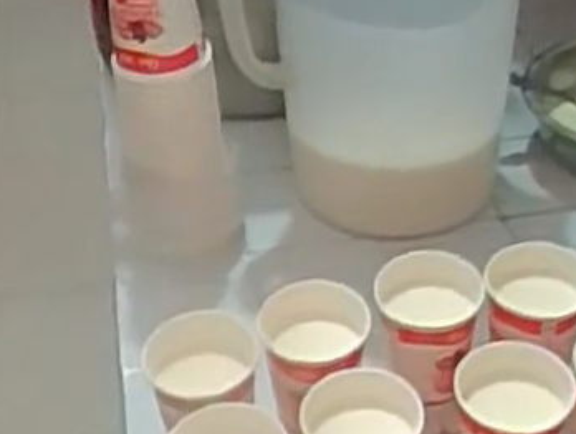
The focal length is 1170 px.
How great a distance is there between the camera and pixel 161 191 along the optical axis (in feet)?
2.850

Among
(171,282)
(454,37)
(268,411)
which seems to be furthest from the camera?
(171,282)

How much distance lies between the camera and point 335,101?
840 mm

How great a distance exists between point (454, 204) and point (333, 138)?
0.373 feet

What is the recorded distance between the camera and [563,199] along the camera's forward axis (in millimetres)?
955

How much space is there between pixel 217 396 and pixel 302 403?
0.049 m

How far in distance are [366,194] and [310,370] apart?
0.684 feet

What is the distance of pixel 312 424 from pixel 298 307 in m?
0.088

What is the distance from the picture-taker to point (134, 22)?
77.7 centimetres

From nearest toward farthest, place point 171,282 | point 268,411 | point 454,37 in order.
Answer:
point 268,411 < point 454,37 < point 171,282

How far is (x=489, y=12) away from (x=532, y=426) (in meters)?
0.273

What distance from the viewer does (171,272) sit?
885 mm

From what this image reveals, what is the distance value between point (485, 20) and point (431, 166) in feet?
0.413

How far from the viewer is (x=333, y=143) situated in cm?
85.2

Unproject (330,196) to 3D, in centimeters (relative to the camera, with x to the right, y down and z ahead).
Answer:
(3.2, -1.6, 89.1)

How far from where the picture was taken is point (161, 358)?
74.9 centimetres

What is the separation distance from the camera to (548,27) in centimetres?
131.1

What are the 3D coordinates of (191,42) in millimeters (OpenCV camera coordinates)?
(-64, -116, 781)

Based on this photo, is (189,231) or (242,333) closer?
(242,333)

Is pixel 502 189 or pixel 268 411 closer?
pixel 268 411

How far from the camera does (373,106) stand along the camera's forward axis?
830 millimetres

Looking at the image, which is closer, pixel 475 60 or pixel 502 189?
pixel 475 60

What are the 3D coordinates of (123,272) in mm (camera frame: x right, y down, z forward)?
(-122, 41, 881)
